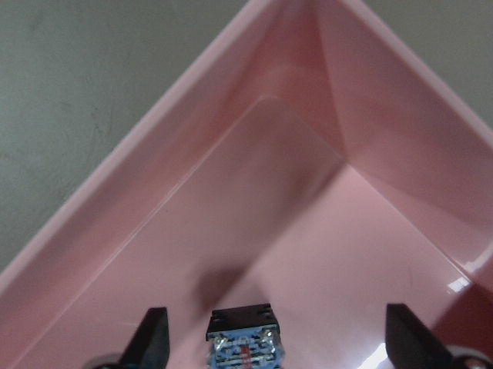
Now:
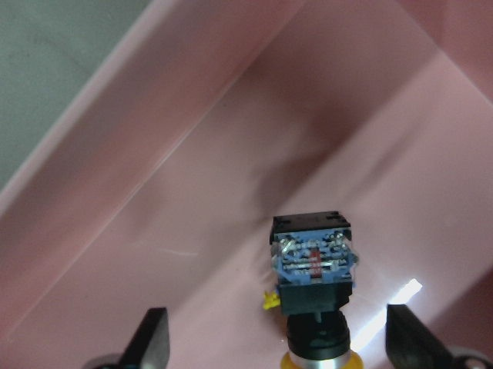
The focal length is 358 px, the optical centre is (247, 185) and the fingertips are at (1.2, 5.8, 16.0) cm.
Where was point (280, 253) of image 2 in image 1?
[213, 351]
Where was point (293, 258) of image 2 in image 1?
[226, 355]
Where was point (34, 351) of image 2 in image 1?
out of view
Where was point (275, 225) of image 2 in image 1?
[211, 322]
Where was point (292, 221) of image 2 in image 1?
[227, 317]
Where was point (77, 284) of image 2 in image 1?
out of view
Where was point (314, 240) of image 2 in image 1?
[244, 337]
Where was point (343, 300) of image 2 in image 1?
out of view
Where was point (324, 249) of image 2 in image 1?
[253, 345]
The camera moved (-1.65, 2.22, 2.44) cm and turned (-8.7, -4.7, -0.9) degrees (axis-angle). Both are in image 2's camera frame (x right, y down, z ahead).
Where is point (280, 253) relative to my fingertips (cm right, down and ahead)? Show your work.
Match in image 1: (213, 351)
Lens distortion: small
With the camera's turn undone = (213, 351) rotated by (8.7, 4.7, 0.9) degrees = (242, 288)
Shift in x = 242 - 280 = -38 px
Pixels from centre = 242 - 247 = -5 px
Depth = (focal length * move right - pixels from centre * move ahead) / shift = (358 * (-1.65) - (-5) * 2.44) / (-38) = (-590.7 - (-12.2)) / (-38) = -578.5 / (-38) = 15.2 cm
Right of the camera = (x - centre x) * depth / focal length = (280 - 247) * 15.2 / 358 = 1.4 cm
Down from the camera = (y - centre y) * depth / focal length = (253 - 185) * 15.2 / 358 = 2.9 cm
From the fingertips = (right, down, depth) - fingertips = (1.4, 2.9, 15.2) - (1.2, 5.8, 16.0) = (0.2, -2.9, -0.8) cm
Between the fingers? no
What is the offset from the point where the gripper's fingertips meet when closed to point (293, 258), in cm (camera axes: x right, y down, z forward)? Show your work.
Match in image 1: (226, 355)
Lens distortion: small
With the camera's turn undone = (226, 355) rotated by (8.7, 4.7, 0.9) degrees = (254, 292)
Shift in x = 254 - 293 = -39 px
Pixels from centre = 254 - 247 = 7 px
Depth = (focal length * move right - pixels from centre * move ahead) / shift = (358 * (-1.65) - 7 * 2.44) / (-39) = (-590.7 - 17.08) / (-39) = -607.78 / (-39) = 15.6 cm
Right of the camera = (x - centre x) * depth / focal length = (293 - 247) * 15.6 / 358 = 2.0 cm
Down from the camera = (y - centre y) * depth / focal length = (258 - 185) * 15.6 / 358 = 3.2 cm
From the fingertips = (right, down, depth) - fingertips = (2.0, 3.2, 15.6) - (1.2, 5.8, 16.0) = (0.8, -2.6, -0.4) cm
Between the fingers? no
